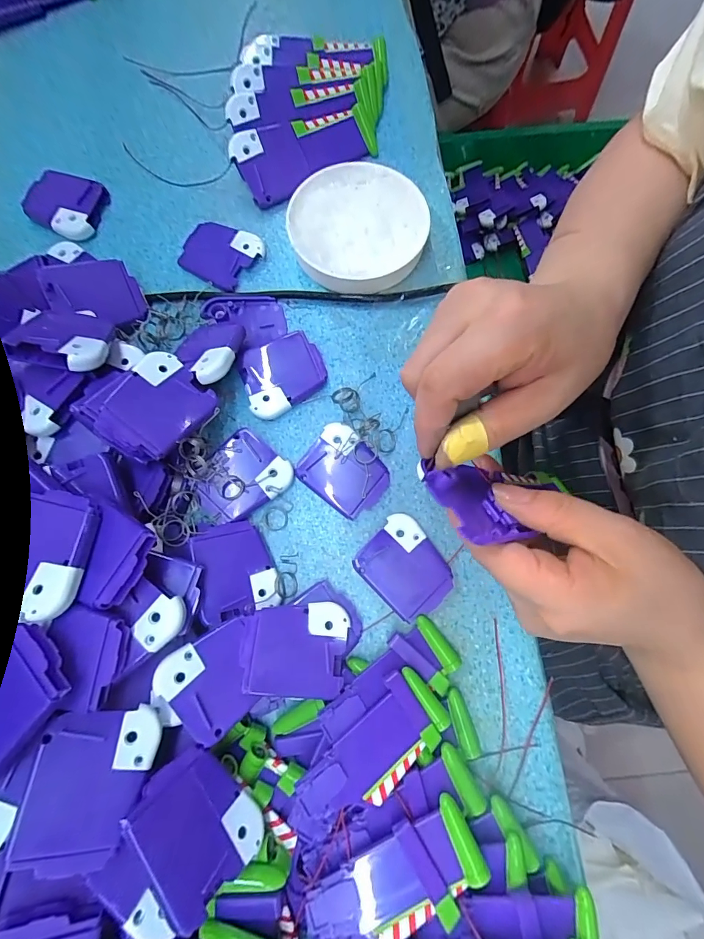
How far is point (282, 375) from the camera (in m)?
0.290
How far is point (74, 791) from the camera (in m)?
0.187
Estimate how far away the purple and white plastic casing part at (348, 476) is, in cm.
28.7
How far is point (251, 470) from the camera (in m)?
0.275
